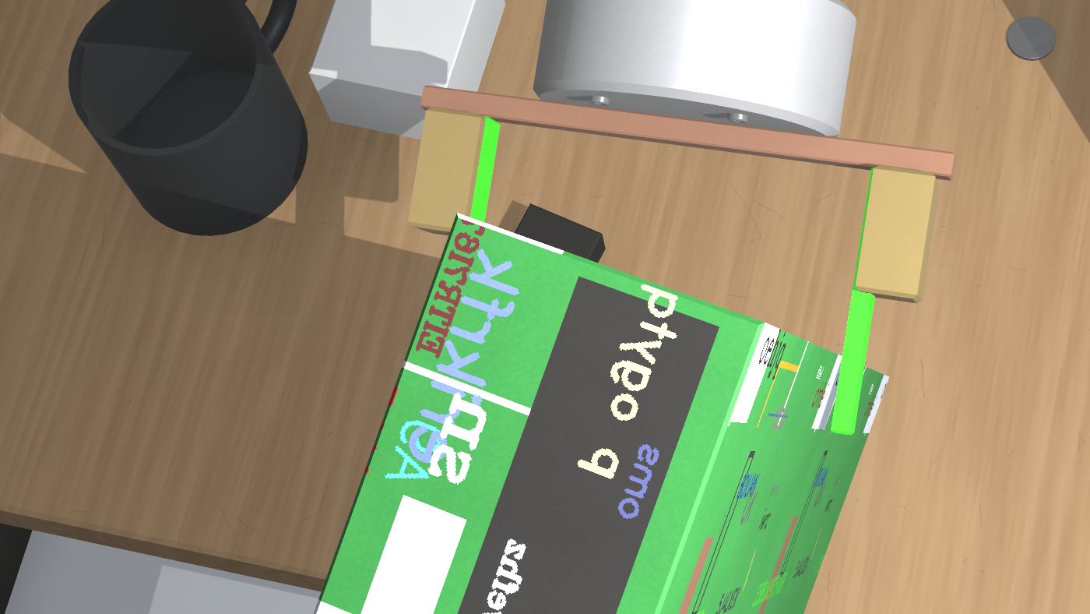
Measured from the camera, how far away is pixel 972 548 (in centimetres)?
78.5

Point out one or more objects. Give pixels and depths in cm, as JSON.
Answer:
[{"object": "coin", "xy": [1031, 38], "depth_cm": 85.8}]

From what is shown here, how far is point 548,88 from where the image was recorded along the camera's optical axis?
0.508 m

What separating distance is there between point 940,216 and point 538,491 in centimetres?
49.1

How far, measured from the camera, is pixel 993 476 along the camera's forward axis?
31.26 inches

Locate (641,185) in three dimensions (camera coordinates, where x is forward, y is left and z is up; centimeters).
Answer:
(85.6, -4.0, 4.9)

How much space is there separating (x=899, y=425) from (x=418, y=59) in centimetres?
23.9

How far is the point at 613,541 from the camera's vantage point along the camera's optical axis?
14.67 inches

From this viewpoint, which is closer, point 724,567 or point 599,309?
point 599,309

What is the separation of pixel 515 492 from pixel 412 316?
0.472 m

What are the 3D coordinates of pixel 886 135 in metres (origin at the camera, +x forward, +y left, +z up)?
(0.851, -0.139, 0.070)

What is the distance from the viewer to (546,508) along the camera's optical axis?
376 mm

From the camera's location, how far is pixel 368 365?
840mm

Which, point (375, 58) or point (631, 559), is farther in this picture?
point (375, 58)

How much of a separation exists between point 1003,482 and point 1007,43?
0.187 meters

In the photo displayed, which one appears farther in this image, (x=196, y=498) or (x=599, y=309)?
(x=196, y=498)

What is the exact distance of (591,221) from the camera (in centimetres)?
85.2

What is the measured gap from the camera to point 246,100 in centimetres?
80.4
